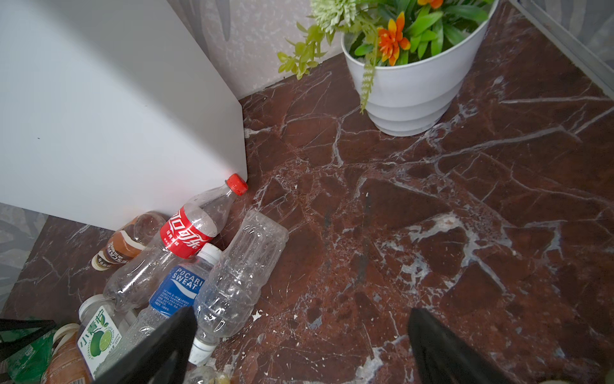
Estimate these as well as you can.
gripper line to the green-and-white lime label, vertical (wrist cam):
21.0 cm down.
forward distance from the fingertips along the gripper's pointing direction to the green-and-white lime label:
12.3 cm.
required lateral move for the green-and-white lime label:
Left.
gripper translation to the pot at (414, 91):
11.1 cm right / 7.7 cm up / 15.7 cm forward.
